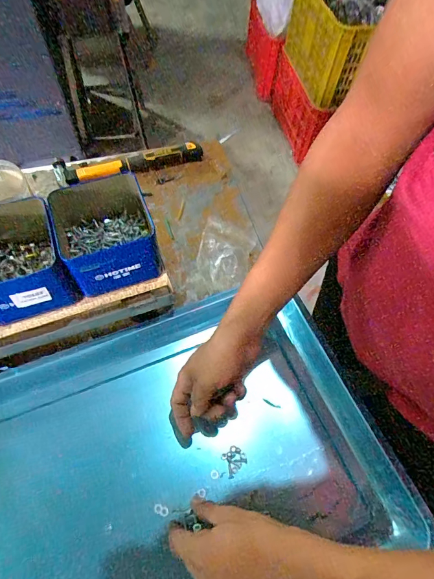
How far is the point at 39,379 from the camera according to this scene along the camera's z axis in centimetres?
48.0

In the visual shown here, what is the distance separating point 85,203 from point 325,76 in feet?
4.555

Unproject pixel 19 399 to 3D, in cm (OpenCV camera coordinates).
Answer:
(-26.4, 14.6, 47.6)

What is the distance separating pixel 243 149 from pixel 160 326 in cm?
156.5

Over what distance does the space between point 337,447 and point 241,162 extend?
1596 mm

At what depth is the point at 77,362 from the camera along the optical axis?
492 mm

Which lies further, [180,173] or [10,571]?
[180,173]

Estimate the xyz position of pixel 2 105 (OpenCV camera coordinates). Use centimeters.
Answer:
(-73.3, -62.5, 123.3)

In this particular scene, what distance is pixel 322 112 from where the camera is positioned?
1.607 metres

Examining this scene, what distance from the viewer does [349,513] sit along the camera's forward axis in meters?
0.457

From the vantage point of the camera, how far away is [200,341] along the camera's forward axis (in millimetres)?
548

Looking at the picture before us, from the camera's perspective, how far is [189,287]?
58.8 cm

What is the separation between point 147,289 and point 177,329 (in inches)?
3.04

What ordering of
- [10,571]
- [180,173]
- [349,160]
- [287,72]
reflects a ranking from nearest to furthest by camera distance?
[349,160], [10,571], [180,173], [287,72]

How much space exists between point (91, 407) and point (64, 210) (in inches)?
10.69

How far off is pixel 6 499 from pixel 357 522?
1.458 feet

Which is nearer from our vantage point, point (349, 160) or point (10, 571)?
point (349, 160)

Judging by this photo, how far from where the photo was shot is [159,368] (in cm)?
53.2

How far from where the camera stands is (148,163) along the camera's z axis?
2.329 feet

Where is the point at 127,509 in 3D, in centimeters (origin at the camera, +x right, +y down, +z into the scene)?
(-11.8, 29.0, 47.3)

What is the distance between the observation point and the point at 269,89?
1.918m

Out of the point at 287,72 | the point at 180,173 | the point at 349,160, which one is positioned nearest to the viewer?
the point at 349,160

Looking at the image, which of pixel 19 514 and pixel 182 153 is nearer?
pixel 19 514
